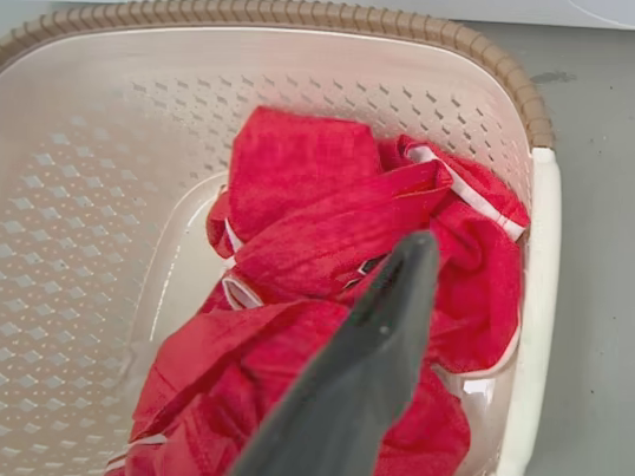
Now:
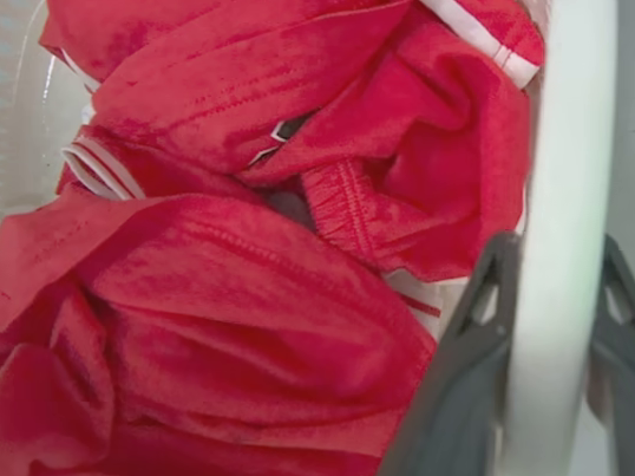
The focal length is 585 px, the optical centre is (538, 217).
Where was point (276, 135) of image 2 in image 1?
[361, 270]
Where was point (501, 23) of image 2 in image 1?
[500, 201]
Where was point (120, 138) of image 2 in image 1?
[252, 278]
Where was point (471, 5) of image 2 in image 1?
[482, 191]
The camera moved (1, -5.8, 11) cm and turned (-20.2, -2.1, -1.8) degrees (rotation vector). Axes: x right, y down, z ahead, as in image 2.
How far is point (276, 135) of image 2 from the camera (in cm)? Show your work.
Same point in image 1: (361, 270)
Lens distortion: small
Corrected for the turn = (361, 270) rotated by (20.2, 2.1, 1.8) degrees = (381, 55)
Disparity in x = 381 - 276 = 105 px
Pixels from centre = 381 - 538 = -157 px
Depth = (focal length * move right - pixels from centre * move ahead) / disparity = (585 * 1 - (-157) * 11) / 105 = (585 - (-1727)) / 105 = 2312 / 105 = 22.0 cm
